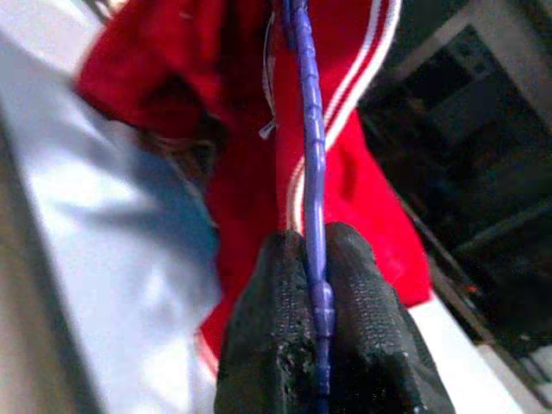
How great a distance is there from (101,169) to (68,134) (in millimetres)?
26

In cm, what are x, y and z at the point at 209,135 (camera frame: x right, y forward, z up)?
(-5.0, 25.7, 5.1)

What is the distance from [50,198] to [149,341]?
0.264 ft

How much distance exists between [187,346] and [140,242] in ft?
0.193

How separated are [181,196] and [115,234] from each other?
0.067m

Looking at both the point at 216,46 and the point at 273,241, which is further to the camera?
the point at 216,46

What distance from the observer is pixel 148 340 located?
151 mm

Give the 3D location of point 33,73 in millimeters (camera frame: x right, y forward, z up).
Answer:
(-141, 200, 76)

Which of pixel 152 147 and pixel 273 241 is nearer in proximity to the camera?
pixel 273 241

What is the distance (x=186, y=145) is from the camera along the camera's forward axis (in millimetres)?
258

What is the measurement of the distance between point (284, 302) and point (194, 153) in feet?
0.700

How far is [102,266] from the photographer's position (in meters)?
0.158

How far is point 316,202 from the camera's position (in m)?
0.079

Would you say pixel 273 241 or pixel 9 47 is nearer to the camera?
pixel 273 241

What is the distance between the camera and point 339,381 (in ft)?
0.199

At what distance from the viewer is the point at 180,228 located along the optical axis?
217mm

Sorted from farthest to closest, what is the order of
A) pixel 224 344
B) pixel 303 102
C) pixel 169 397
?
pixel 169 397, pixel 303 102, pixel 224 344

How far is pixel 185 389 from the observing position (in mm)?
149

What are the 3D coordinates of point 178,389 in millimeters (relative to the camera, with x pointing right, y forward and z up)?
(-41, 147, -78)

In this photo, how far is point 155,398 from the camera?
0.137 meters

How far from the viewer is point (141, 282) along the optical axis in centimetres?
16.8

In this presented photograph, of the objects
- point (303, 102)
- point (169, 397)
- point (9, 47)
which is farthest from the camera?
point (9, 47)

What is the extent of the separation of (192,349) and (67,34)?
238 millimetres
